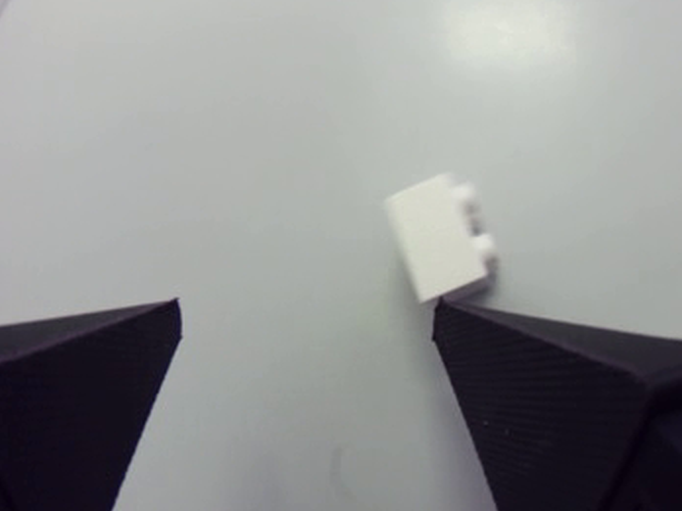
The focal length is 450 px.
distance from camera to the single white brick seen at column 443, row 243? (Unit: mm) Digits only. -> 119
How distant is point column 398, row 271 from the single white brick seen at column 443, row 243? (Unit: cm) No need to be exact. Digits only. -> 4
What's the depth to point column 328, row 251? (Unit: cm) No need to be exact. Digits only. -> 17
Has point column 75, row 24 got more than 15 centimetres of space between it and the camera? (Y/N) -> Y
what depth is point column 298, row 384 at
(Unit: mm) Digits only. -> 160
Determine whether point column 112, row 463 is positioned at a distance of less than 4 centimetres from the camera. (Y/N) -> N
